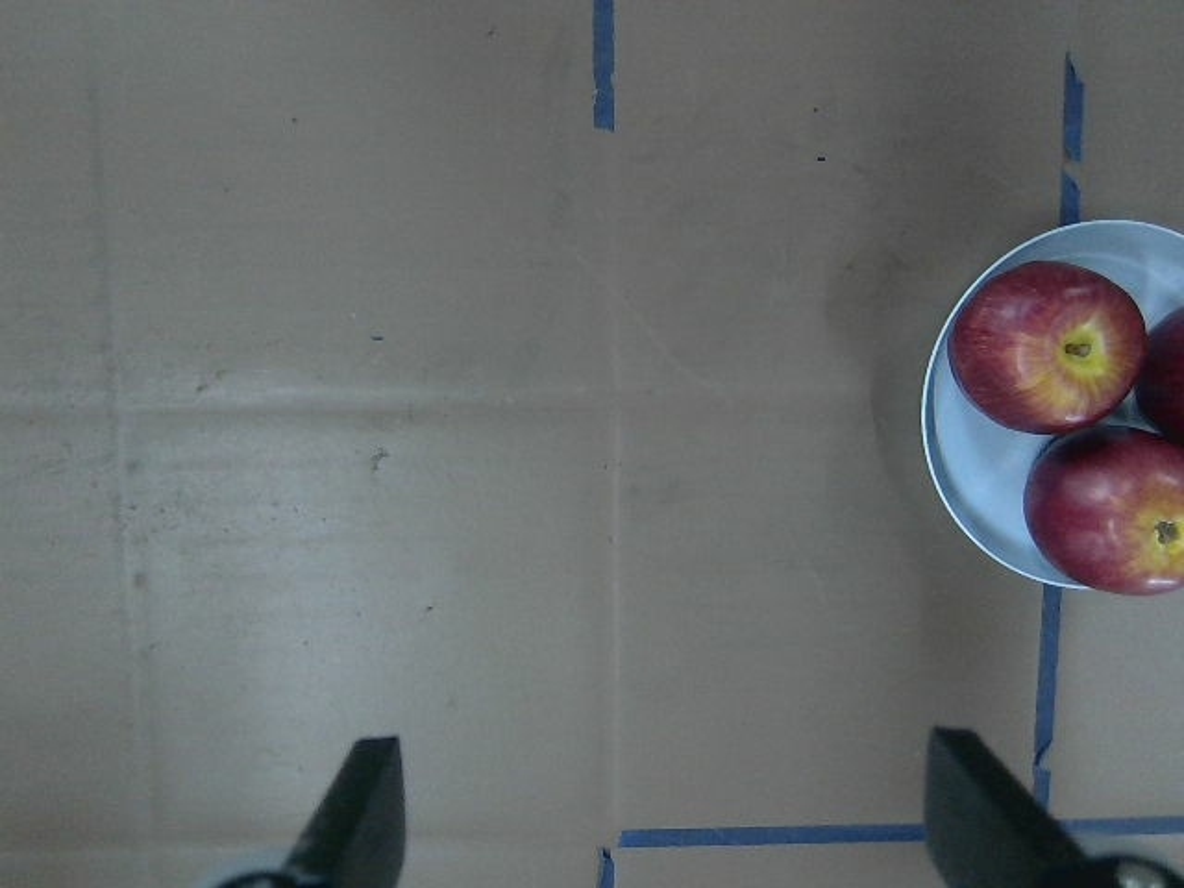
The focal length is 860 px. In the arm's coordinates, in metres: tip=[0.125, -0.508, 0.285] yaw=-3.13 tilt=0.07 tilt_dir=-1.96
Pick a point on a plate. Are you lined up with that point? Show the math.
Plate: at (981, 461)
Where the gripper would land: (608, 539)
Gap right in the picture ≈ 0.188 m
Gap up in the picture ≈ 0.037 m
Picture right, in the arm's axes = (cos(yaw), sin(yaw)) = (cos(-3.13), sin(-3.13)) = (-1.000, -0.012)
Picture up, in the arm's axes = (-sin(yaw), cos(yaw)) = (0.012, -1.000)
Move = gap right × picture right + gap up × picture up = 0.188 × (-1.000, -0.012) + 0.037 × (0.012, -1.000) = (-0.188, -0.039) m
Goal = tip + move = (0.125, -0.508) + (-0.188, -0.039) = (-0.063, -0.547) m
Length of the move = √((-0.188)² + (-0.039)²) = 0.192 m
Lined up (within 0.02 m)? 0.192 ≥ 0.02, so no
